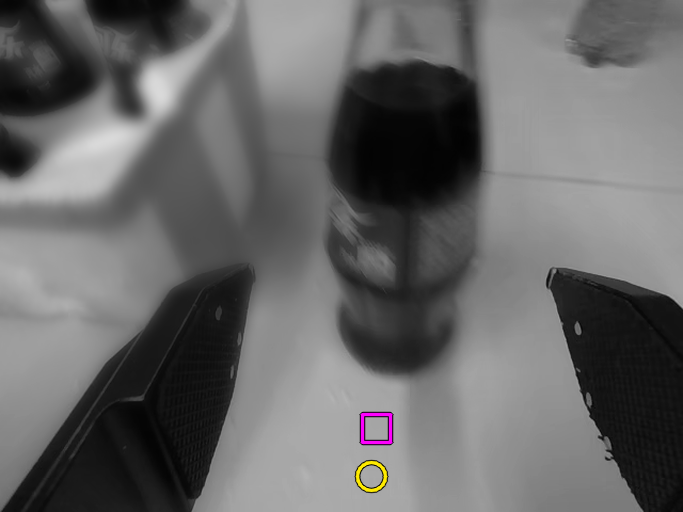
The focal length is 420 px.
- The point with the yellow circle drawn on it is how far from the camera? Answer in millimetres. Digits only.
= 179
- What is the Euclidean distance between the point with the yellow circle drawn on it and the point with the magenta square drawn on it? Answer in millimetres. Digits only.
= 21
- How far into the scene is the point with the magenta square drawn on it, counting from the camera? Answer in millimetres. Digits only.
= 192
